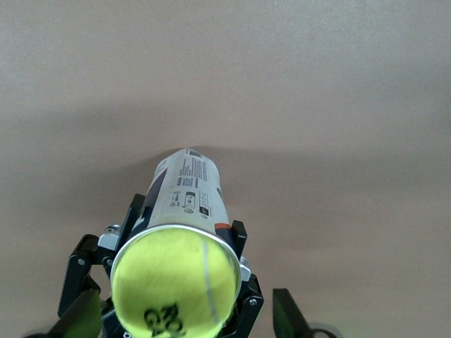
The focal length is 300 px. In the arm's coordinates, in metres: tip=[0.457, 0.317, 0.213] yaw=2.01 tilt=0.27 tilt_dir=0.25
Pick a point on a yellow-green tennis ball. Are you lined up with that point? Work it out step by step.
Yellow-green tennis ball: pixel (174, 279)
Where the gripper would land: (186, 294)
Gap right in the image ≈ -0.006 m
Gap up in the image ≈ 0.014 m
Image right, in the arm's axes = (cos(yaw), sin(yaw)) = (cos(2.01), sin(2.01)) = (-0.425, 0.905)
Image up, in the arm's axes = (-sin(yaw), cos(yaw)) = (-0.905, -0.425)
Move = gap right × image right + gap up × image up = -0.006 × (-0.425, 0.905) + 0.014 × (-0.905, -0.425) = (-0.010, -0.011) m
Target = tip + move = (0.457, 0.317) + (-0.010, -0.011) = (0.447, 0.306) m
Length of the move = √((-0.010)² + (-0.011)²) = 0.015 m
Lined up (within 0.02 m)? 0.015 < 0.02, so yes
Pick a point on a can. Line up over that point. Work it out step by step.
Can: pixel (184, 198)
Where the gripper would land: (186, 294)
Gap right in the image ≈ -0.005 m
Gap up in the image ≈ 0.037 m
Image right, in the arm's axes = (cos(yaw), sin(yaw)) = (cos(2.01), sin(2.01)) = (-0.425, 0.905)
Image up, in the arm's axes = (-sin(yaw), cos(yaw)) = (-0.905, -0.425)
Move = gap right × image right + gap up × image up = -0.005 × (-0.425, 0.905) + 0.037 × (-0.905, -0.425) = (-0.031, -0.020) m
Target = tip + move = (0.457, 0.317) + (-0.031, -0.020) = (0.426, 0.297) m
Length of the move = √((-0.031)² + (-0.020)²) = 0.037 m
Already lined up (within 0.02 m)? 0.037 ≥ 0.02, so no
